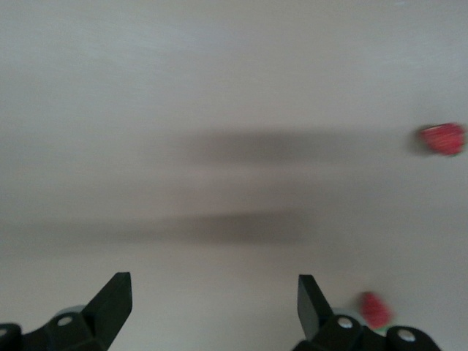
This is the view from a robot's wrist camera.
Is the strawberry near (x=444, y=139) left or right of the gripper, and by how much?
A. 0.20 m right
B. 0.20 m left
A. 0.20 m right
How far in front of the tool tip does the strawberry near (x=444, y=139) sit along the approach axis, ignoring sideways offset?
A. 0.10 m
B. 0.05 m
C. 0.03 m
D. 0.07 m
A. 0.10 m
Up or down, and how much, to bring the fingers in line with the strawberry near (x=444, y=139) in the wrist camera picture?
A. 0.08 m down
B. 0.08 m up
B. 0.08 m up
